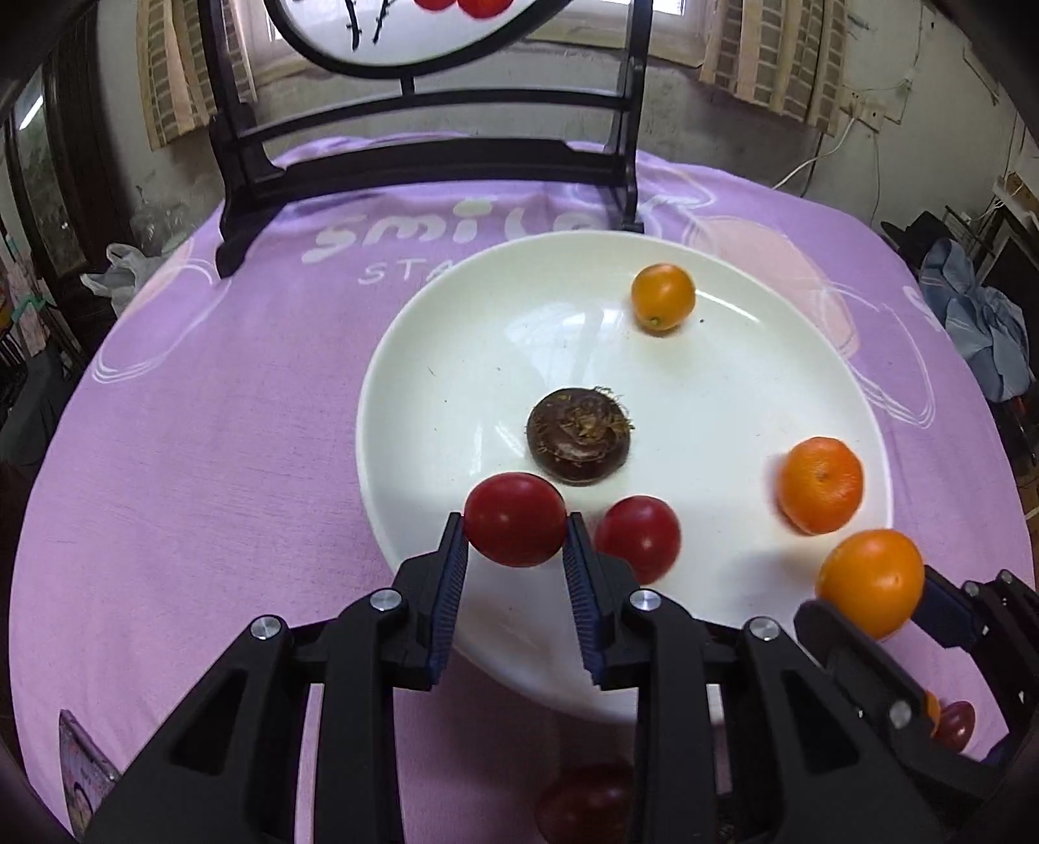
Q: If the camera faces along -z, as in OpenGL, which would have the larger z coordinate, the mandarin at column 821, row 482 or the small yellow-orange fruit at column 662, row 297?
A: the mandarin
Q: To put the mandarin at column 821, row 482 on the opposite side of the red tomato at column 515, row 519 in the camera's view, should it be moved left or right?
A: left
